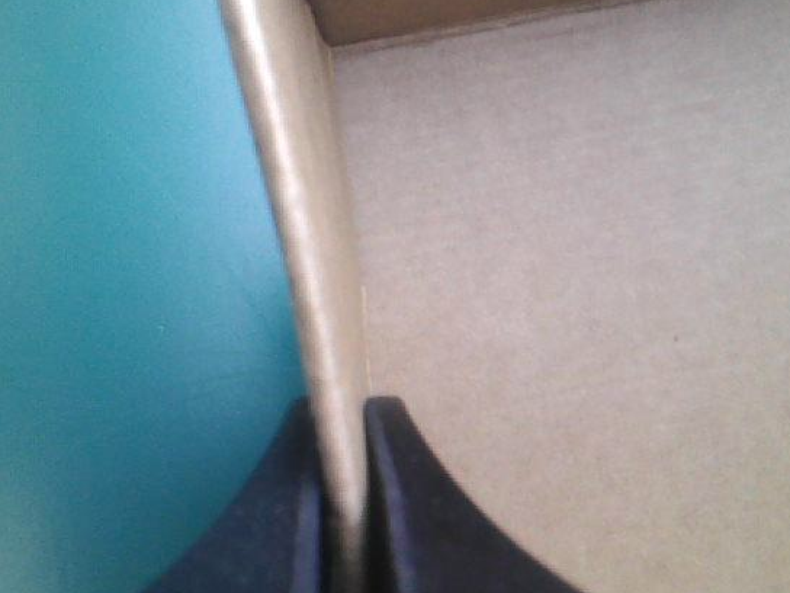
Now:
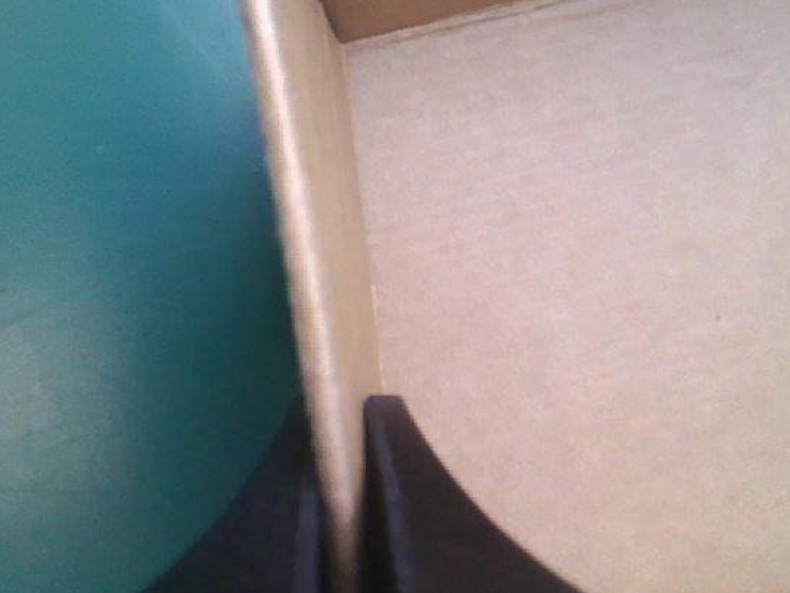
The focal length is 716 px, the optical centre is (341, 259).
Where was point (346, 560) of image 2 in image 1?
moved
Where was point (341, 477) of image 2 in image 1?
moved
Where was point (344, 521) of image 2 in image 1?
moved
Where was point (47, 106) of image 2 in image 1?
[105, 289]
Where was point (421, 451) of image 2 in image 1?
on the gripper
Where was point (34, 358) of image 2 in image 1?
[75, 448]
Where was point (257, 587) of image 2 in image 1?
on the gripper
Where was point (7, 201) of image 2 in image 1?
[73, 345]
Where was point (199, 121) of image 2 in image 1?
[196, 298]
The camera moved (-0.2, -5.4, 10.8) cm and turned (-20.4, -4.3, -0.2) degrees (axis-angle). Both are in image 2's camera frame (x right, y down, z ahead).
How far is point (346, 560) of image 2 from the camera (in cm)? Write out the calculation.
In image 1: it moved, so can't triangulate
Depth ≈ 9.0 cm
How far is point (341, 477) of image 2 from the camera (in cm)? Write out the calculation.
In image 1: it moved, so can't triangulate
Depth ≈ 9.1 cm
